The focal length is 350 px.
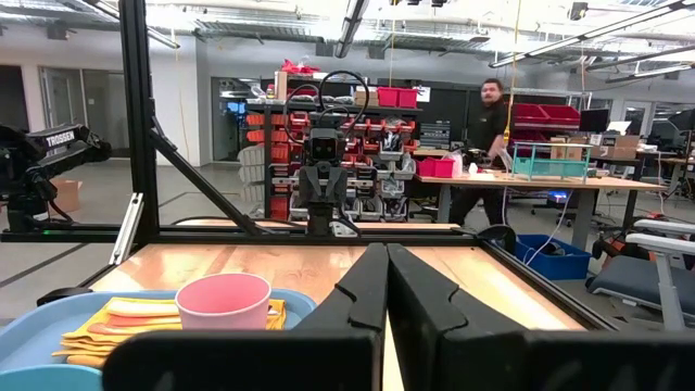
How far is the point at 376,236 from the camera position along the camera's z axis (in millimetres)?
772

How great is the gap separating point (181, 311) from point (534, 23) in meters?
5.30

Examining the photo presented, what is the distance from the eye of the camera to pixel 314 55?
5.08 m

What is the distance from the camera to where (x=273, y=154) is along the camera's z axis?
8.139ft

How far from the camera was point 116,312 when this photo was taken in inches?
16.04

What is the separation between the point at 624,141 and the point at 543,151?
58.81 inches

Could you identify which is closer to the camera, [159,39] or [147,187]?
[147,187]

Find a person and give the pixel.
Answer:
(485, 120)

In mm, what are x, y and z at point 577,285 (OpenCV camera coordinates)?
(1587, 609, 2424)

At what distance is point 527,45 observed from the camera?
475.5cm

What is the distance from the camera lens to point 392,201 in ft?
7.75

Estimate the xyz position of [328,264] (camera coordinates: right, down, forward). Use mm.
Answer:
(-38, 123, 647)

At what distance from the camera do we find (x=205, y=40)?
4964 mm

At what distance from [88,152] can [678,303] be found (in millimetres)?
1966

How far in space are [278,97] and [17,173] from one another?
80.86 inches

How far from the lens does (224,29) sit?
4.88 m

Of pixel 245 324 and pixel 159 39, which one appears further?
pixel 159 39

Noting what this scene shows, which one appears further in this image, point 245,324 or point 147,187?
point 147,187
